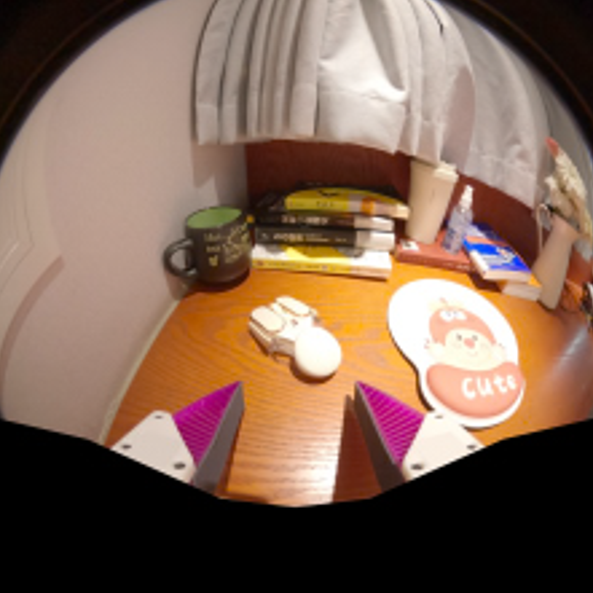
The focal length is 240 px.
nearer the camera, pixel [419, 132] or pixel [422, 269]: pixel [419, 132]
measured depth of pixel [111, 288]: 18 centimetres
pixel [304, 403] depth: 20 centimetres
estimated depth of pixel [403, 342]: 25 centimetres
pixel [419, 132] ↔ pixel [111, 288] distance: 42 centimetres
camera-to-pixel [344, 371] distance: 22 centimetres
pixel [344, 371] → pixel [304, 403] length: 5 centimetres
